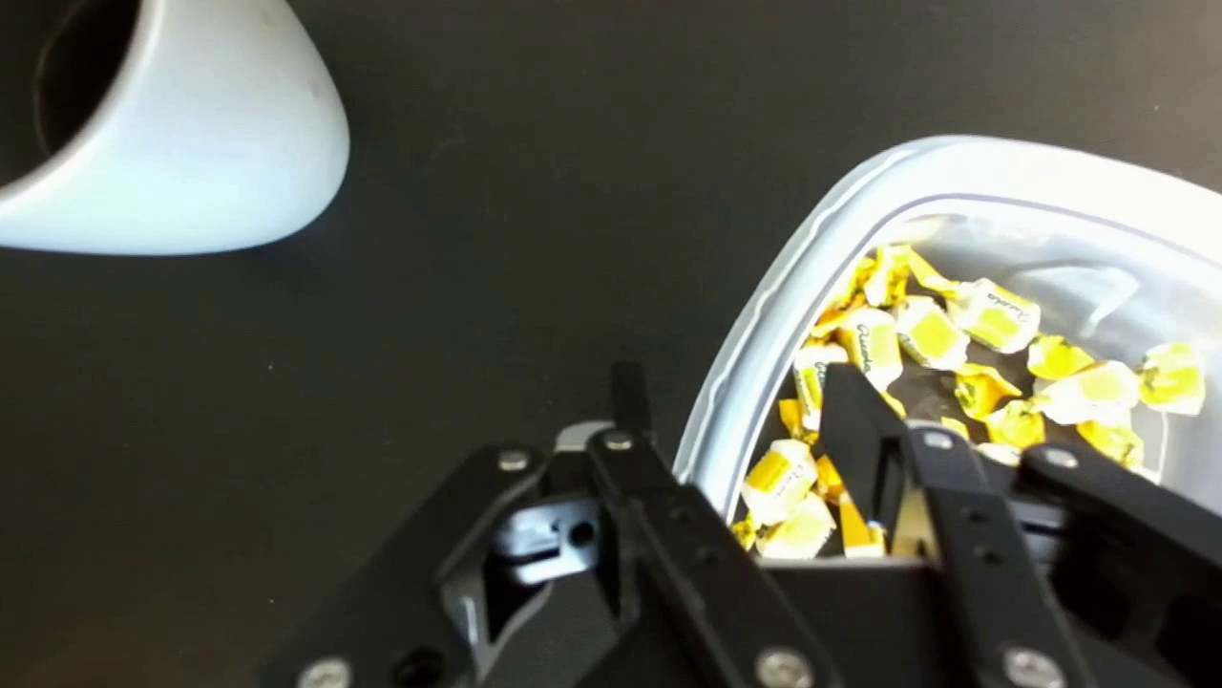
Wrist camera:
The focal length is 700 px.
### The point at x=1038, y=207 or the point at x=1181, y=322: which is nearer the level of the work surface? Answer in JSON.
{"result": "point at x=1181, y=322"}

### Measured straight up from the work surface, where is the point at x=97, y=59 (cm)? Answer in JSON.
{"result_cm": 2.0}

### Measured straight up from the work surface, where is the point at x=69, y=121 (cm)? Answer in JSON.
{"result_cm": 2.6}

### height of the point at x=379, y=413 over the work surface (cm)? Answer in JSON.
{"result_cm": 0.0}

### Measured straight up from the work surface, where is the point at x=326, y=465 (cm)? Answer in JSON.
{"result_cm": 0.0}

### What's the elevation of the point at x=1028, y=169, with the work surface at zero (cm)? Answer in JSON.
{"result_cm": 5.1}

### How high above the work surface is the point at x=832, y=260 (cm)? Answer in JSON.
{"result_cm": 5.4}

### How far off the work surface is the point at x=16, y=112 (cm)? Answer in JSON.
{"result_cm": 4.1}

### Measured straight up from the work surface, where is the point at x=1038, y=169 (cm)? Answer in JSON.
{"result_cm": 5.1}

